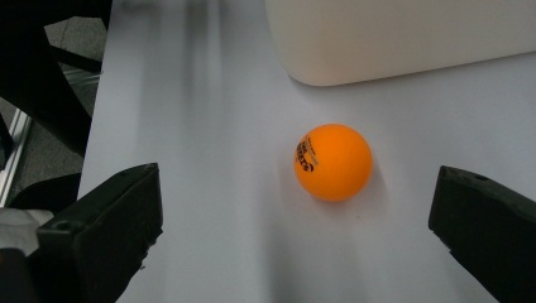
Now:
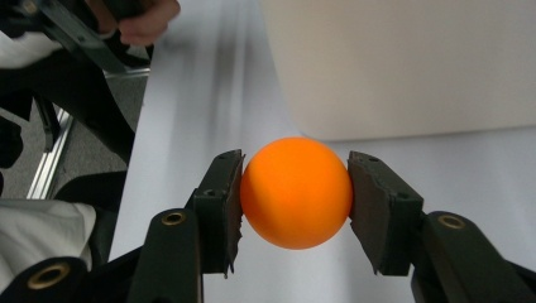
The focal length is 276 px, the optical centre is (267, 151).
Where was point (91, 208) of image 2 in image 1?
[49, 214]
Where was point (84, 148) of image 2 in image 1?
[43, 162]
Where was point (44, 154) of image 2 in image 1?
out of view
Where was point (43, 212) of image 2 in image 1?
out of view
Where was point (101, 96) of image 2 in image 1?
[51, 79]
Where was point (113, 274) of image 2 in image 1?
on the gripper
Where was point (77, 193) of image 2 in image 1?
[33, 202]
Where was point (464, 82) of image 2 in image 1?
out of view
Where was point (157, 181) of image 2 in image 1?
[125, 155]
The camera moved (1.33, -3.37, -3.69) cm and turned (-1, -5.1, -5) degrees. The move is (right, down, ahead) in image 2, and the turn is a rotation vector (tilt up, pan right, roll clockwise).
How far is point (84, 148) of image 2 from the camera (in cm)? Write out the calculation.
Match in image 1: (43, 162)
Lens distortion: small
With the camera's turn undone = (43, 162) rotated by (1, 5.1, 5) degrees = (81, 139)
Shift in y = 139 − 148 = -9 px, too small to triangulate
Depth by eye ≈ 115.8 cm
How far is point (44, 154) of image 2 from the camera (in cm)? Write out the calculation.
Match in image 1: out of view, so can't triangulate
Depth by eye ≈ 114.6 cm
